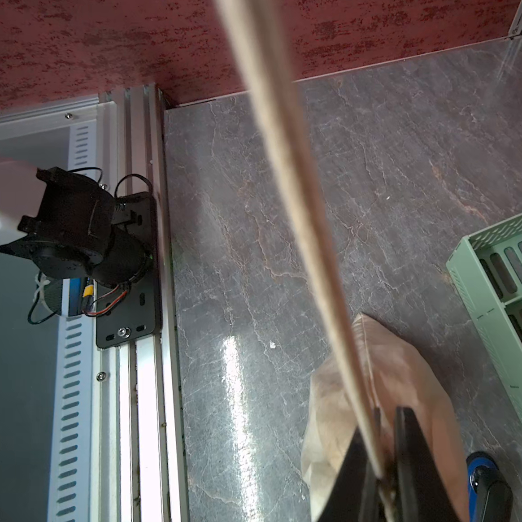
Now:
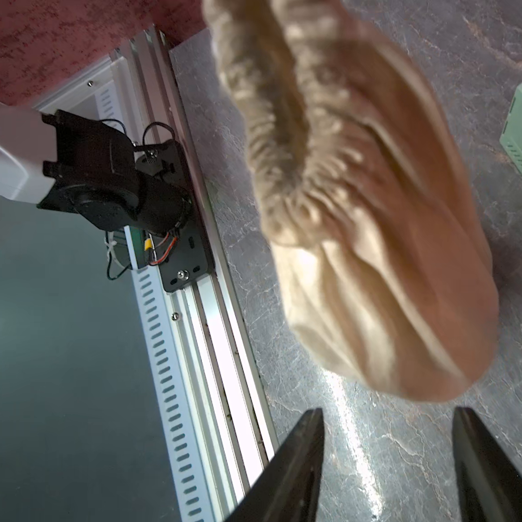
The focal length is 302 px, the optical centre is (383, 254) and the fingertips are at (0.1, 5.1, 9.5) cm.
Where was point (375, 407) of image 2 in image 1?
[303, 500]
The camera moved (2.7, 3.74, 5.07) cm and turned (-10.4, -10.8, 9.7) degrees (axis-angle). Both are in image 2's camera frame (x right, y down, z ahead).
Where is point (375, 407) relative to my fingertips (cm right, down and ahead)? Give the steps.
Match in image 1: (303, 500)
Lens distortion: small, but non-square pixels can throw off triangulation
Estimated depth ≈ 32.6 cm
Right of the camera ≈ -0.9 cm
Down from the camera ≈ 15.4 cm
From the fingertips = (right, down, depth) - fingertips = (-0.9, 15.4, 32.6) - (0.1, 5.1, 9.5) = (-1.0, 10.3, 23.1) cm
Would closing now pinch that exact spot? no
